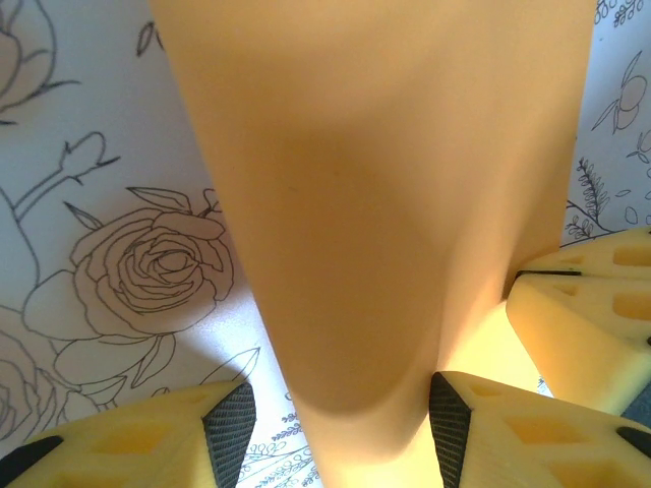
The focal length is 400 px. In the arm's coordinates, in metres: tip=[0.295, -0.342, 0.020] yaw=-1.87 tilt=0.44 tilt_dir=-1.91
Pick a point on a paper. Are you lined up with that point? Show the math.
Paper: at (109, 205)
Where the gripper would land: (331, 381)
Error right in the image ≈ -0.037 m
Error up in the image ≈ 0.050 m
Image right, in the arm's axes = (cos(yaw), sin(yaw)) = (cos(-1.87), sin(-1.87)) = (-0.295, -0.956)
Image up, in the arm's axes = (-sin(yaw), cos(yaw)) = (0.956, -0.295)
Move = error right × image right + error up × image up = -0.037 × (-0.295, -0.956) + 0.050 × (0.956, -0.295) = (0.059, 0.021) m
New position = tip + move = (0.295, -0.342) + (0.059, 0.021) = (0.354, -0.321) m
Distance to move = √(0.059² + 0.021²) = 0.063 m
Lined up (within 0.02 m)? 0.063 ≥ 0.02, so no
